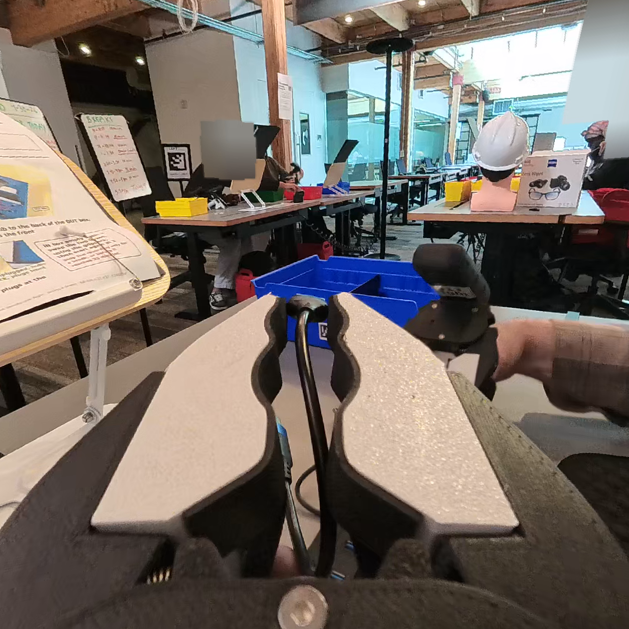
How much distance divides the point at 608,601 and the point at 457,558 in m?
0.019

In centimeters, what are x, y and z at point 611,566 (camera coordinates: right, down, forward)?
(4.2, 3.6, 5.6)

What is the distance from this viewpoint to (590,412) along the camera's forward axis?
46.3 cm

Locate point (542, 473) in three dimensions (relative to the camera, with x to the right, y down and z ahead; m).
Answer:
(0.040, 0.028, 0.070)

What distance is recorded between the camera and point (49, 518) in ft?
0.199

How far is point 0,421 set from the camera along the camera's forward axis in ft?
1.615

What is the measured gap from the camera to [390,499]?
64 millimetres

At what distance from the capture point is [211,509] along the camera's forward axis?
0.063 m

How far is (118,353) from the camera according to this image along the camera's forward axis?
2.428 metres

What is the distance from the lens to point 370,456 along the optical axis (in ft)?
0.236

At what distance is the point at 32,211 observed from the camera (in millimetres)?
392

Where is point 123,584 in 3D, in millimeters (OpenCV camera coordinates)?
(-26, 37, 53)

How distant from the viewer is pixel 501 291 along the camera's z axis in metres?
1.918
